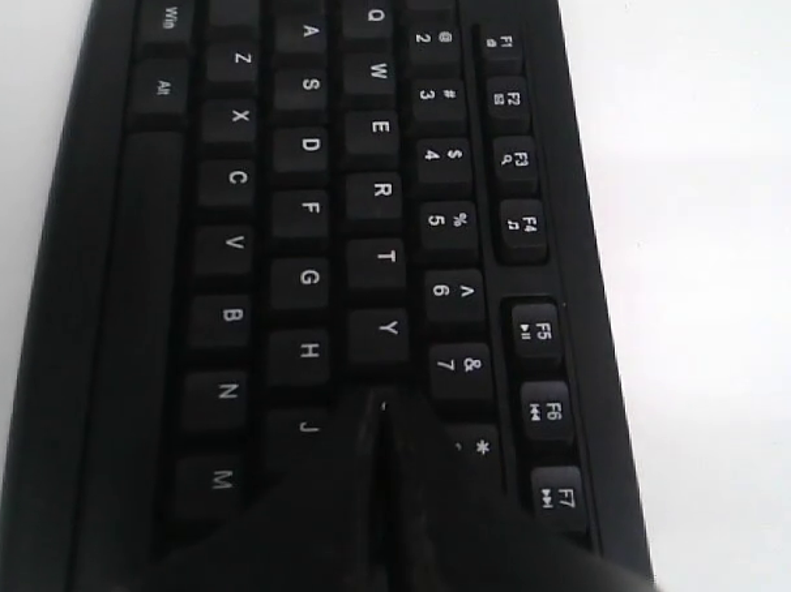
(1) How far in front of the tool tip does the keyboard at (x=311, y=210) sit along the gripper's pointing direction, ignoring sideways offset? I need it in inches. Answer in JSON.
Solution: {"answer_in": 2.4}
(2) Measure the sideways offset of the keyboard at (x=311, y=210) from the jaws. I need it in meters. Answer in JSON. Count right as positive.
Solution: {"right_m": -0.017}
